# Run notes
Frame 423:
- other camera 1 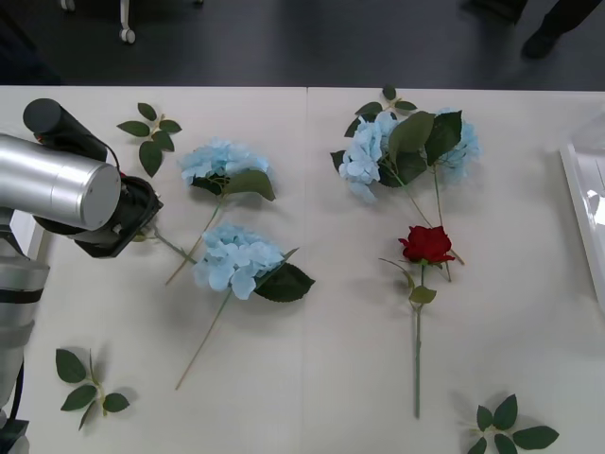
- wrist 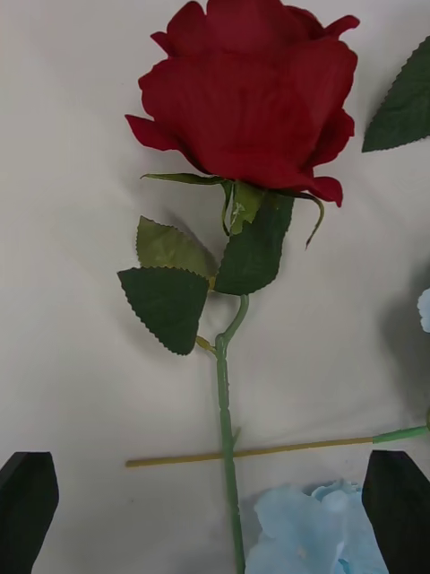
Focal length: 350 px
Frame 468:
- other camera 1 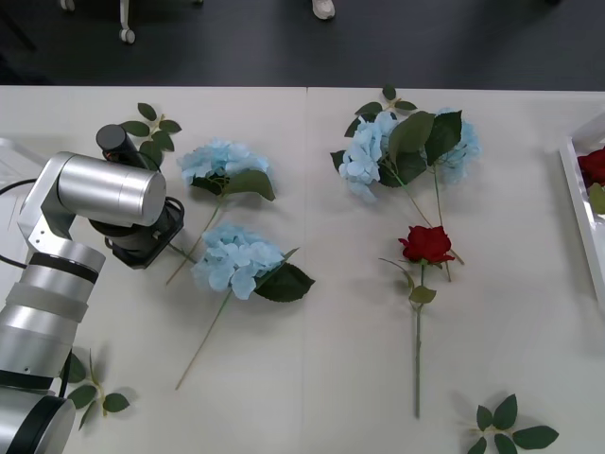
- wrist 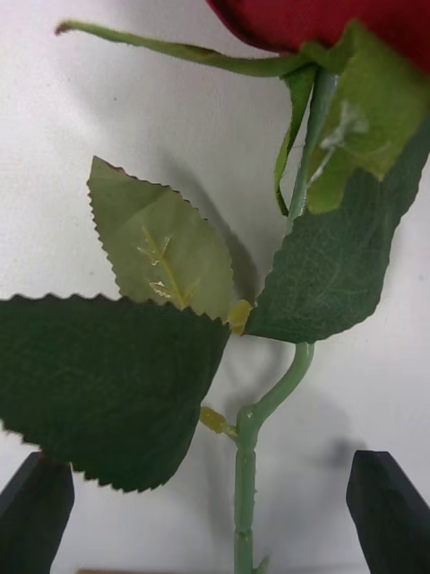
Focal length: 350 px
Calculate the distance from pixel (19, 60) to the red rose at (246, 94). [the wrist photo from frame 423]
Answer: about 12.4 cm
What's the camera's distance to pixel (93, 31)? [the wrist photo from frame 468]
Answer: about 8.2 cm
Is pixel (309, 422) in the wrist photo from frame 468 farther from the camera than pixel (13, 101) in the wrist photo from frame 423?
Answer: nope
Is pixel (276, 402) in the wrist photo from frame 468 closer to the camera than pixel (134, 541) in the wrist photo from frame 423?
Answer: yep
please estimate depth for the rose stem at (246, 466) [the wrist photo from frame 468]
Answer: about 10.4 cm
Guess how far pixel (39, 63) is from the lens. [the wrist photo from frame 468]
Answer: about 8.5 cm
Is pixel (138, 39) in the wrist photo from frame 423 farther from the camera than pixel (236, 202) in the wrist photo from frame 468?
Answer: yep
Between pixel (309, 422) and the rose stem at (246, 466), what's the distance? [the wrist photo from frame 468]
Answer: about 2.3 cm
